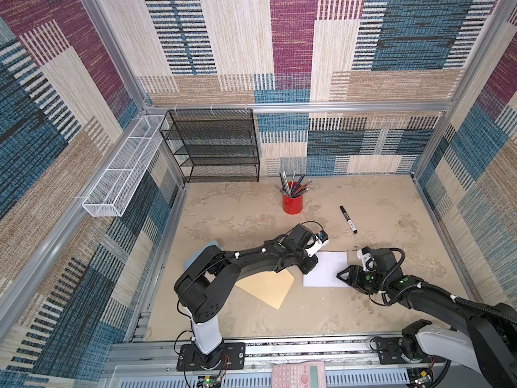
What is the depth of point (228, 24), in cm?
74.3
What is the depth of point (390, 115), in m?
1.02
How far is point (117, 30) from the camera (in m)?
0.76
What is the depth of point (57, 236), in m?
0.57
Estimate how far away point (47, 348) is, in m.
0.57
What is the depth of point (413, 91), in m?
0.93
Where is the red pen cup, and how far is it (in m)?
(292, 204), 1.036 m
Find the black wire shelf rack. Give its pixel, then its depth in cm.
(207, 145), 110.5 cm
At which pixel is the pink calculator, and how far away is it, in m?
(296, 375), 0.707 m
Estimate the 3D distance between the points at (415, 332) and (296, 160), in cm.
82.5
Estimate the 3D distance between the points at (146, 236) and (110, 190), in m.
0.29
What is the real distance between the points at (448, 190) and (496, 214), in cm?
25.5
